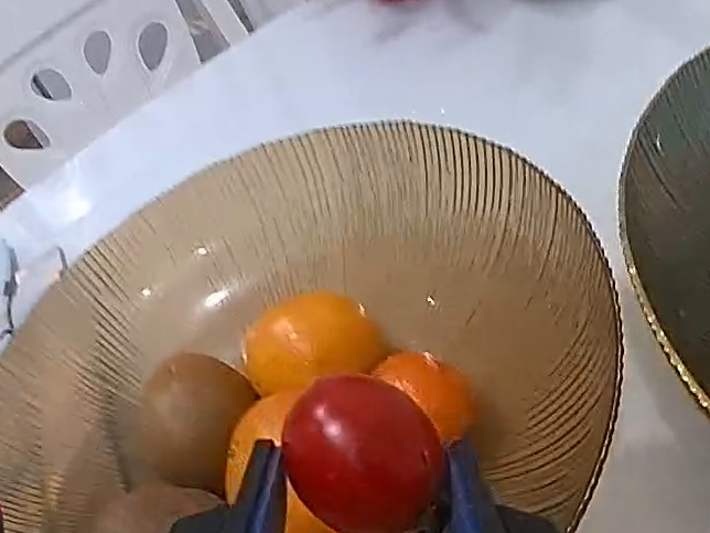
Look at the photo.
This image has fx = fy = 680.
direction to move the tomato located at (361, 452) to reach the bowl located at (686, 139), left or right: right
Sliding the tomato located at (361, 452) over to the bowl located at (686, 139) would move it in the image in this vertical direction: up.
Camera depth of the tomato located at (361, 452) relative to the bowl located at (686, 139): closer.
